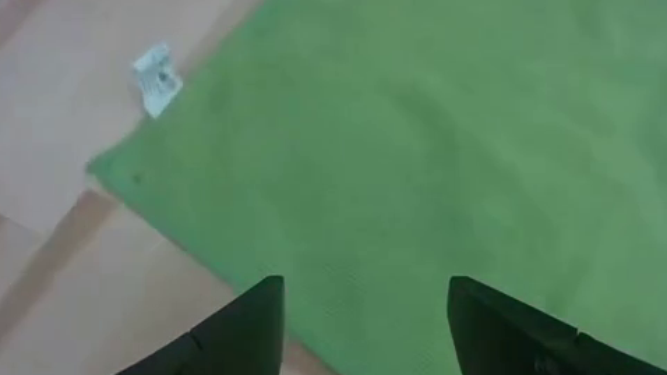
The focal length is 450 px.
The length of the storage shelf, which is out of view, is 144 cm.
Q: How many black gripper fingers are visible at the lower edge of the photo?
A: Two gripper fingers
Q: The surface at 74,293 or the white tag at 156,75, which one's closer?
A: the surface at 74,293
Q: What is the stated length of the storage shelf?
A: 144 cm
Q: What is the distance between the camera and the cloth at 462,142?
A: 222 mm
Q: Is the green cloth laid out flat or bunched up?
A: The green cloth is laid out flat.
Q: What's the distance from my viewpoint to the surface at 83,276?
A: 176 mm
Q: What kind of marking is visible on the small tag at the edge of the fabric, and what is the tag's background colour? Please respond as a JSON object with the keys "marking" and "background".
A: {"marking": "dark print", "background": "white"}
